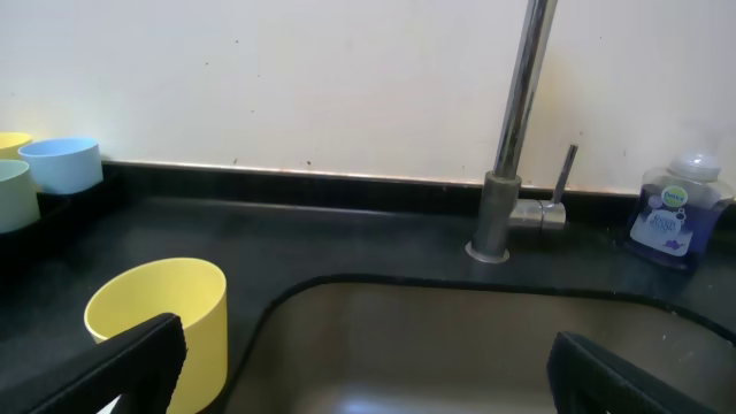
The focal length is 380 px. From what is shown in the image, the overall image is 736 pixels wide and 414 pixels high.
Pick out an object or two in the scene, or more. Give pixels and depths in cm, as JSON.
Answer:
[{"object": "soap bottle", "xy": [679, 213], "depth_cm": 39.9}, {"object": "yellow cup", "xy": [205, 345], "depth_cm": 22.2}, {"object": "faucet", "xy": [518, 128], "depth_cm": 36.1}]

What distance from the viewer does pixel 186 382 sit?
21.8 cm

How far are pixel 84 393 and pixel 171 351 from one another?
0.088 ft

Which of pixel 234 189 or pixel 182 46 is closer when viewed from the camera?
pixel 182 46

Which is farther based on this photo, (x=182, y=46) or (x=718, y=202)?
(x=182, y=46)

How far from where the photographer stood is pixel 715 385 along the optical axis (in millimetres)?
342

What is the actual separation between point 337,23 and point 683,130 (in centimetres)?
43.4

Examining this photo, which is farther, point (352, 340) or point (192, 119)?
point (192, 119)

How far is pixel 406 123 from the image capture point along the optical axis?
0.467m

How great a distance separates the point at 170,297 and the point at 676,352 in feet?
1.515

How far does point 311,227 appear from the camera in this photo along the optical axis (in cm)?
46.6

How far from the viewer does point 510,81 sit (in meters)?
0.439

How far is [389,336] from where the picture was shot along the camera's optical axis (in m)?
0.419

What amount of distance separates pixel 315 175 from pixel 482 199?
214mm

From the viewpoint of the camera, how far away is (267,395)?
339 mm

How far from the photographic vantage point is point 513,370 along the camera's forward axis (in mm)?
429

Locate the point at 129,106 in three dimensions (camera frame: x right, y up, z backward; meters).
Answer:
(-0.304, 0.134, -0.480)

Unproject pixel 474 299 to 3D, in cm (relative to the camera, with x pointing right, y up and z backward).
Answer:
(11.2, -9.3, -39.2)
